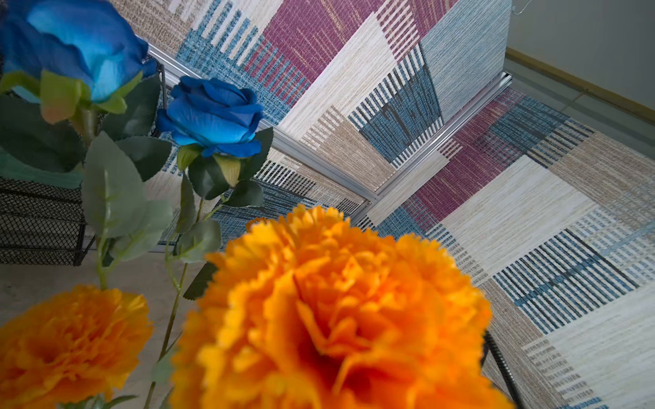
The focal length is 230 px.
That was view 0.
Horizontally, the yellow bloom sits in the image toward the left.
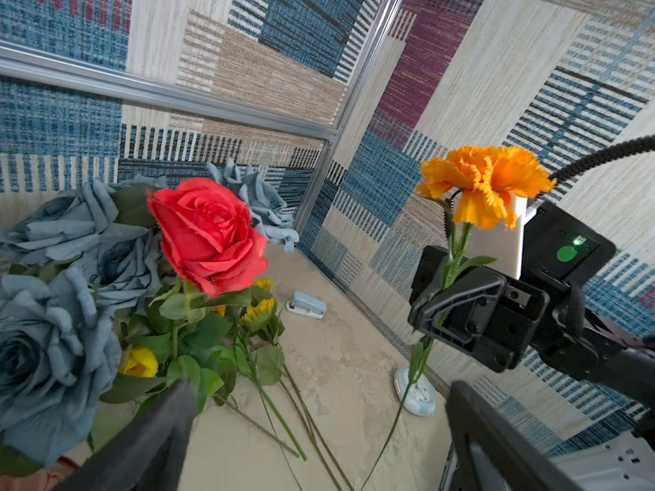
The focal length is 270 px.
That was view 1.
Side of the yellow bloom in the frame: right.
